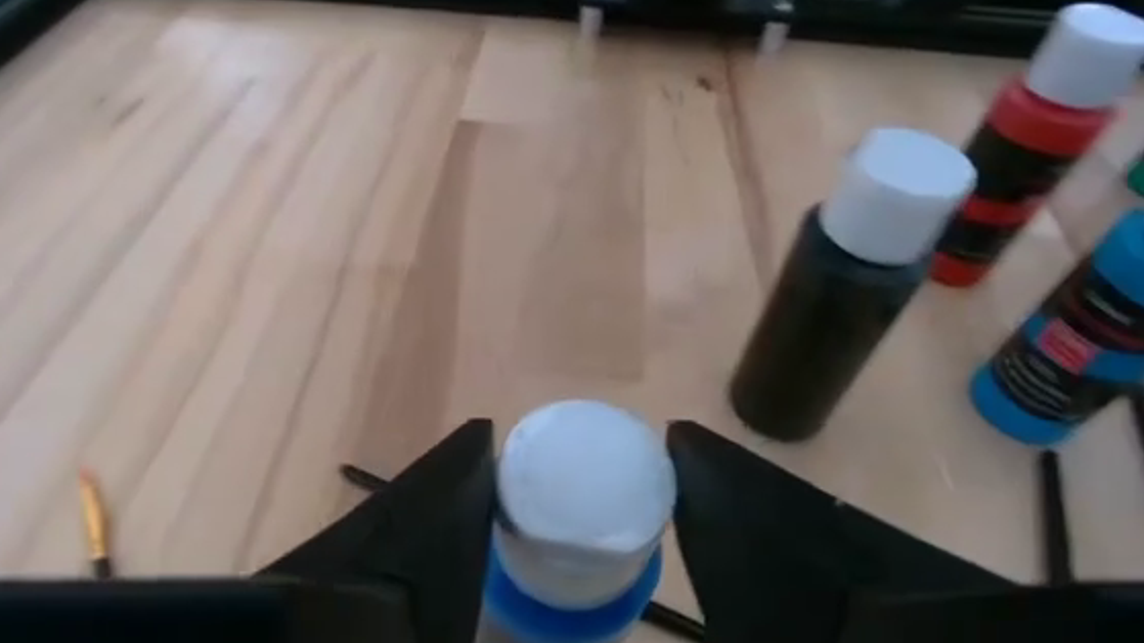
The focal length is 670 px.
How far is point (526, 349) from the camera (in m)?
0.240
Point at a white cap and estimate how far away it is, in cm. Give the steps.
Location: (907, 181)
Edges: (856, 255), (934, 137)
Span in the image = √((934 - 856)² + (255 - 137)²) = 141 px
Physical span ≈ 3.2 cm
Distance = focal length × physical span / span in the image = 670 × 3.2 / 141 = 15.2 cm
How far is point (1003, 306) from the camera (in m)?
0.260
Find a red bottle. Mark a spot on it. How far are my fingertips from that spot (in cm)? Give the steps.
Where the fingertips would meet: pixel (584, 455), depth ≈ 11.0 cm
Red bottle: pixel (1052, 109), depth ≈ 21.2 cm
Ahead = object depth - fingertip depth = 21.2 - 11.0 = 10.2 cm
Right of the fingertips ≈ 16.1 cm
Down from the fingertips ≈ -9.4 cm
Total distance = √(ahead² + right² + down²) = √(10.2² + 16.1² + (-9.4)²) = 21.3 cm
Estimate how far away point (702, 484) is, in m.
0.088
